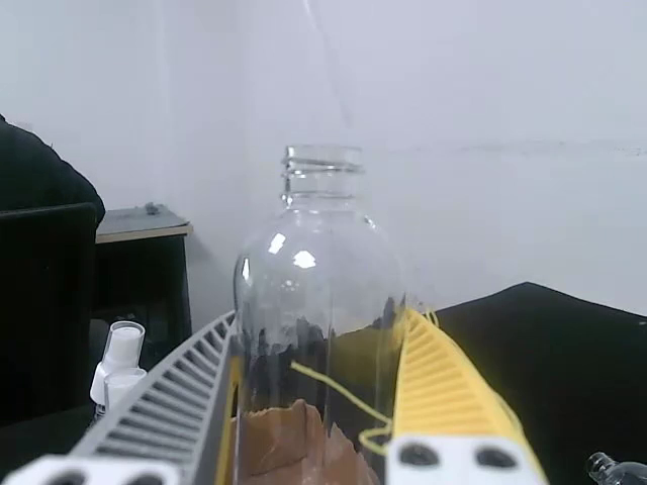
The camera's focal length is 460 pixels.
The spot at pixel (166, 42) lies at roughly 168.1 centimetres from the camera.
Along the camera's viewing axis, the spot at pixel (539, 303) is 63.9 centimetres out.
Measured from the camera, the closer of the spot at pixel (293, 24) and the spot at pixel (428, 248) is the spot at pixel (428, 248).
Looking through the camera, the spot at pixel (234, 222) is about 149.8 centimetres away.
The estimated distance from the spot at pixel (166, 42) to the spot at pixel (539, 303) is 156.1 centimetres.
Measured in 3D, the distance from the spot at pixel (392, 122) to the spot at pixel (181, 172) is 106.9 centimetres.
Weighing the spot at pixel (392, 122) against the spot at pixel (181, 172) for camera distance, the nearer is the spot at pixel (392, 122).
